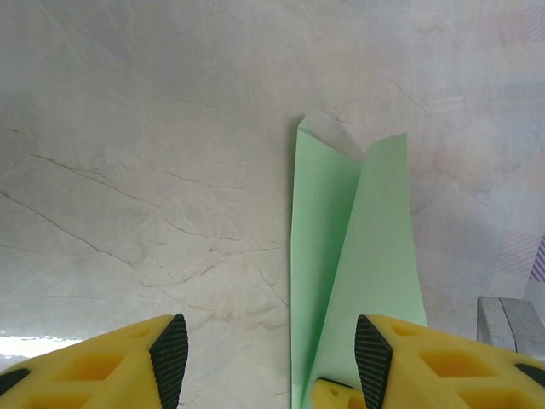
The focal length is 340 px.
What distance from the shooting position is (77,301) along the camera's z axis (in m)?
0.131

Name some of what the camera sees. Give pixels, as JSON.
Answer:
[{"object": "plane", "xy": [349, 264]}]

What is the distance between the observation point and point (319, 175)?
8.00 inches

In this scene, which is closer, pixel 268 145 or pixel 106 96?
pixel 106 96

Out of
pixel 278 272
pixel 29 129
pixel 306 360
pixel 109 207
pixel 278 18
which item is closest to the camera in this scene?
pixel 29 129

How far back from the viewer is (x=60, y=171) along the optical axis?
11.9cm

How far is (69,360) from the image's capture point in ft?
0.218

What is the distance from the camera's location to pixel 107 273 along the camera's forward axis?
0.136 m

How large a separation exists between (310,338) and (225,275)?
0.292 feet

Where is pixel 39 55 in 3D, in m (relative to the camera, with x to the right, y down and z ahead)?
(-0.076, -0.050, 0.110)

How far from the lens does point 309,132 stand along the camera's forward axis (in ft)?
0.630

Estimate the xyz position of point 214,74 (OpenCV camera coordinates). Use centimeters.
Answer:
(-2.4, -5.9, 14.9)

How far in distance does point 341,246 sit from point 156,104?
0.148 meters

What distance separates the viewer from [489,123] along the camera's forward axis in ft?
1.154

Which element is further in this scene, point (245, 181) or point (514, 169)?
point (514, 169)

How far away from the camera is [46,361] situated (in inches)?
2.60

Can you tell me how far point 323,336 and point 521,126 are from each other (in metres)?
0.394
